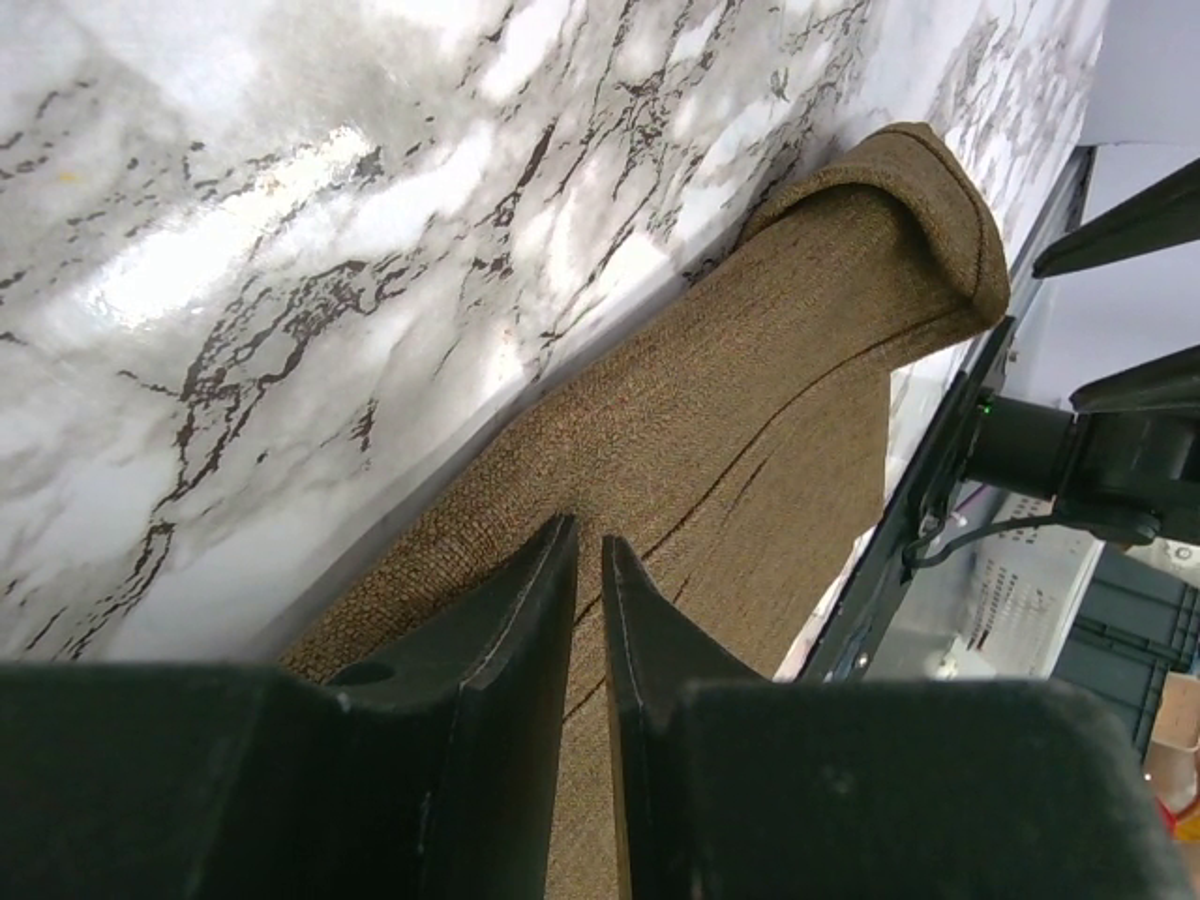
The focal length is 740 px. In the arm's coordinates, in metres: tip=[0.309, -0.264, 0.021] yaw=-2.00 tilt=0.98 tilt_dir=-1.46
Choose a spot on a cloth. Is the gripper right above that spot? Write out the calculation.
Cloth: pixel (722, 441)
Where the gripper would land: (573, 551)
Gap right in the image ~ 0.057 m
Gap up in the image ~ 0.005 m
Image right, in the arm's axes = (cos(yaw), sin(yaw)) = (cos(-2.00), sin(-2.00)) = (-0.416, -0.909)
Image up, in the arm's axes = (-sin(yaw), cos(yaw)) = (0.909, -0.416)
Move = gap right * image right + gap up * image up = 0.057 * (-0.416, -0.909) + 0.005 * (0.909, -0.416) = (-0.019, -0.054) m
Goal = tip + move = (0.309, -0.264) + (-0.019, -0.054) = (0.290, -0.318) m
Distance to move = sqrt((-0.019)**2 + (-0.054)**2) = 0.057 m
Lined up (within 0.02 m)? 0.057 >= 0.02, so no
